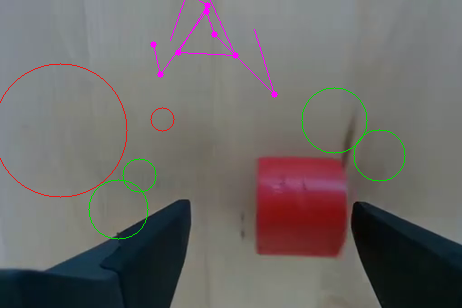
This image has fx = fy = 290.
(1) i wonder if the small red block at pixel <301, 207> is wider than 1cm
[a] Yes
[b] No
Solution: [a] Yes
